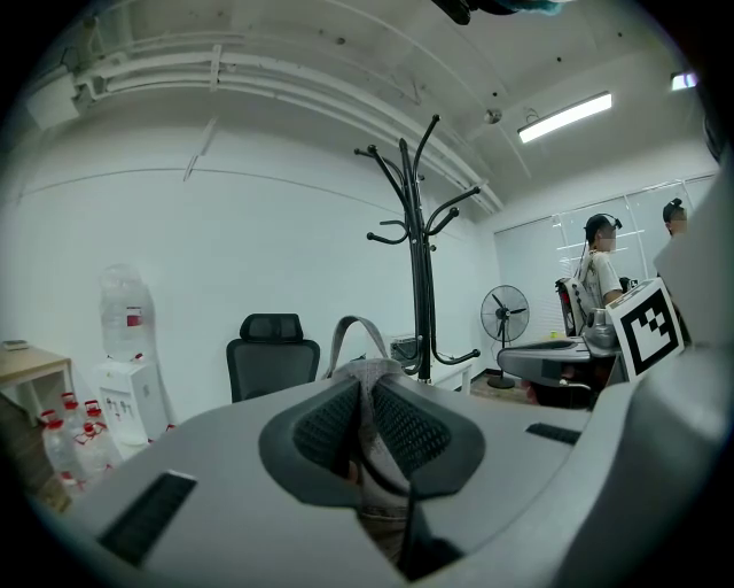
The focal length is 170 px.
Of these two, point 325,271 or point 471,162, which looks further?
point 471,162

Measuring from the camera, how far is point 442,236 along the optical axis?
220.9cm

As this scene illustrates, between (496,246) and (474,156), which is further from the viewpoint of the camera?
(496,246)

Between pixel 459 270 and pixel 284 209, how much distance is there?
2.277m

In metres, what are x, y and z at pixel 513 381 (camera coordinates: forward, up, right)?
(2.006, -1.354, 2.216)

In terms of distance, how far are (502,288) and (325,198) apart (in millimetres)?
2722

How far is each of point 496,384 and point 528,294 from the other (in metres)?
1.458

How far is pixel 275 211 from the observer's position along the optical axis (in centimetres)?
114.3

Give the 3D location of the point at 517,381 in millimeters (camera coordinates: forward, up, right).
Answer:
(2009, -1378, 2325)

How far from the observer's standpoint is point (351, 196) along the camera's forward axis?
151.2cm

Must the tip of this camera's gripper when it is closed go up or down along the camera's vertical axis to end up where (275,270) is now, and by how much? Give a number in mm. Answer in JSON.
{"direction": "up", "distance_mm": 207}

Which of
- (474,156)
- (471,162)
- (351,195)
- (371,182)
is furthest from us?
(471,162)

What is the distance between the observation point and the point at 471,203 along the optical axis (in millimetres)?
2937

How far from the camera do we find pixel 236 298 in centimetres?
96.9

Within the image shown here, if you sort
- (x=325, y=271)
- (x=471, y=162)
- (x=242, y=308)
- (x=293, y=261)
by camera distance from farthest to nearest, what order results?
(x=471, y=162) > (x=325, y=271) > (x=293, y=261) > (x=242, y=308)

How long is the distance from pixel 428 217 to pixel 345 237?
51.53 inches

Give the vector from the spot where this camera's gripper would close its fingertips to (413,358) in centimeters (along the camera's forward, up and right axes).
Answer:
(35.4, -13.4, 12.3)

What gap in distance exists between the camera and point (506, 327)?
2.161m

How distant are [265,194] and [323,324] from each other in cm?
108.7

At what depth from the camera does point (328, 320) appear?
1.285 m

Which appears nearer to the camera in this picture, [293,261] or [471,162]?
[293,261]

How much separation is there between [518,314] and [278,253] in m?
3.070

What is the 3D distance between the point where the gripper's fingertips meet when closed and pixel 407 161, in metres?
0.628

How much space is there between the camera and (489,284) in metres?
2.673

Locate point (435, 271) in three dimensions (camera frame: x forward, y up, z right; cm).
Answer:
(201.6, 25.5, 82.6)

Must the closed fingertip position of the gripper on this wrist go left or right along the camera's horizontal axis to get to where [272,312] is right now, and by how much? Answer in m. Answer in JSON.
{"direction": "left", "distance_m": 0.642}

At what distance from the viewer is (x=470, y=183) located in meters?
2.003
